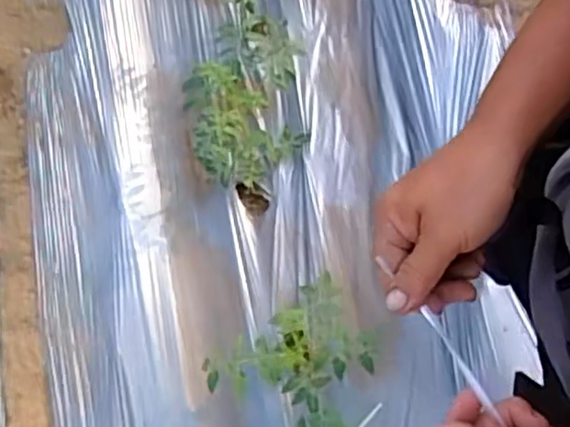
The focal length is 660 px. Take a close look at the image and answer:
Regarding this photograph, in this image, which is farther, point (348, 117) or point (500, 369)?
point (348, 117)

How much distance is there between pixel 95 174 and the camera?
4.988ft

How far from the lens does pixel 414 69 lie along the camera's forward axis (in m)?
1.542

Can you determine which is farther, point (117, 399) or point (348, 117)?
point (348, 117)

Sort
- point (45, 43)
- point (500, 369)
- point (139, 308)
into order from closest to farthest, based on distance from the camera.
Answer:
point (500, 369), point (139, 308), point (45, 43)

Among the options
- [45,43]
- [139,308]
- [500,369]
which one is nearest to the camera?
[500,369]

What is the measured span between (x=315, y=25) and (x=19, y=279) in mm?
901

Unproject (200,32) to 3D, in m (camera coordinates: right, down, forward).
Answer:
(-0.204, -0.441, 1.625)

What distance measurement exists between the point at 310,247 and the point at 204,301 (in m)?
0.261

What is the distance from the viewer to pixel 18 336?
1.429m

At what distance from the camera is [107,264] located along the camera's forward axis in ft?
4.863

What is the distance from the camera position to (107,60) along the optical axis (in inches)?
63.44

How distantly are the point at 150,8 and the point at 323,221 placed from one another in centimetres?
69.6

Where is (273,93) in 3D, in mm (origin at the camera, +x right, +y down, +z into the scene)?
(-26, -273, 1496)

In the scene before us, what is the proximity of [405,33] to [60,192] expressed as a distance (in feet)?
2.885

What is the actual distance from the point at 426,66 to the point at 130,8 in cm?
74.2

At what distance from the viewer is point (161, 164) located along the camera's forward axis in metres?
1.542

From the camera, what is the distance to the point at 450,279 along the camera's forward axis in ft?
1.482

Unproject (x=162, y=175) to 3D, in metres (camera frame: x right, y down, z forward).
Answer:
(-0.278, -0.087, 1.532)

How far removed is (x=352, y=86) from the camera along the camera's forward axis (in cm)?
155.0

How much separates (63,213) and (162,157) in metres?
0.248

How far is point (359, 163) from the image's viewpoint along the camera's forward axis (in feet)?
5.001
